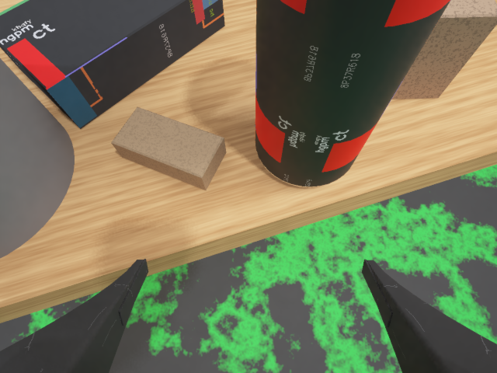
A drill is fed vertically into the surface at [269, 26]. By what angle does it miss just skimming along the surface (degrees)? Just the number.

0

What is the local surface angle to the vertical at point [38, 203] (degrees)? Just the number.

0

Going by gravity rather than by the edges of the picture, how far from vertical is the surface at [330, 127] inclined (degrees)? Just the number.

0

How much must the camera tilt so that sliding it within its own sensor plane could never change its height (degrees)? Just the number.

25

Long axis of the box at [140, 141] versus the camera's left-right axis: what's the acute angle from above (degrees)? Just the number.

23

